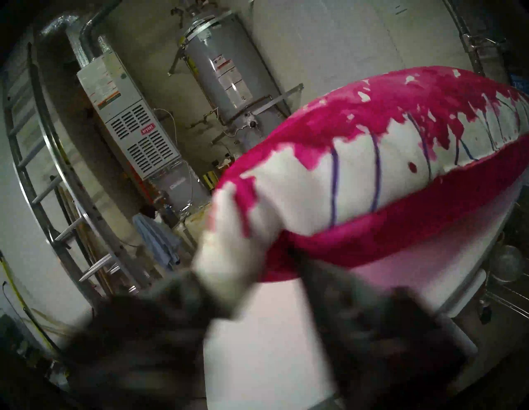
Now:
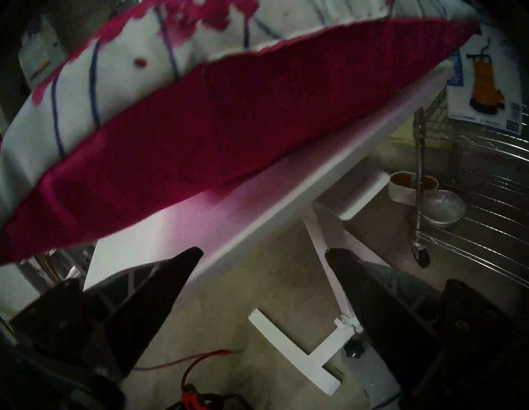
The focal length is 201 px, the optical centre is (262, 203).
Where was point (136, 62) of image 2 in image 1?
moved
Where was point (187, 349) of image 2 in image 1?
hidden
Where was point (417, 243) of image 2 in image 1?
[482, 300]
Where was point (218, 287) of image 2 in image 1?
hidden
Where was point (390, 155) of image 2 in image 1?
hidden
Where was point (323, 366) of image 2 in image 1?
out of view
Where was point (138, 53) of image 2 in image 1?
moved
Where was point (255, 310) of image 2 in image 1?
hidden
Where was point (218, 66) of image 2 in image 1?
moved
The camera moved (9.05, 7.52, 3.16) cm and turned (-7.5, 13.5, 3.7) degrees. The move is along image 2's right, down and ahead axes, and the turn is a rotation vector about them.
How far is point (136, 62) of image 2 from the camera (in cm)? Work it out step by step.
Match in image 1: it moved, so can't triangulate
Depth ≈ 7.5 cm
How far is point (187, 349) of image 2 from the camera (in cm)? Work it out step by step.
Match in image 1: hidden, so can't triangulate
Depth ≈ 85.4 cm
